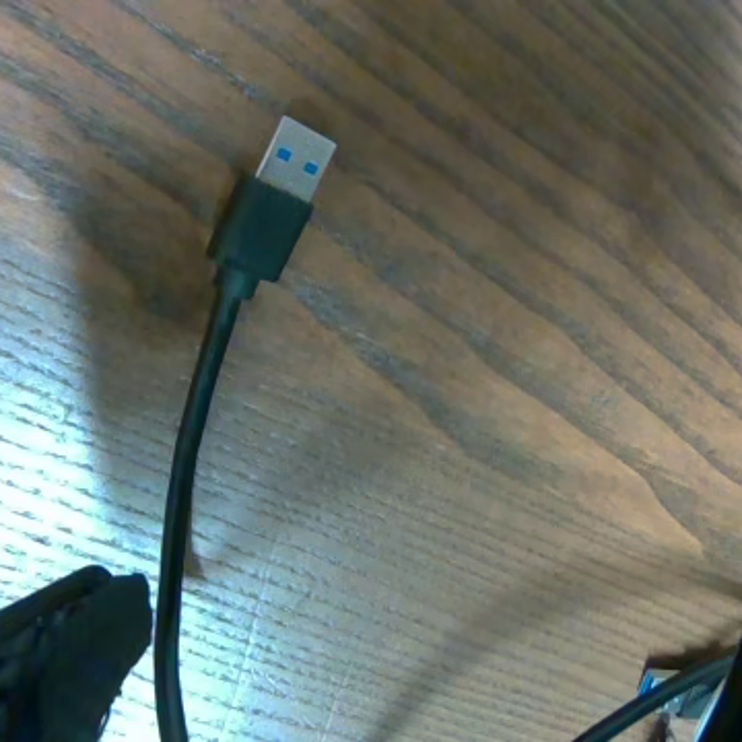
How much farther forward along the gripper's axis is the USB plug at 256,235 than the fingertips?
5.5 centimetres
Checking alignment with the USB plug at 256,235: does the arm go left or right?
Left
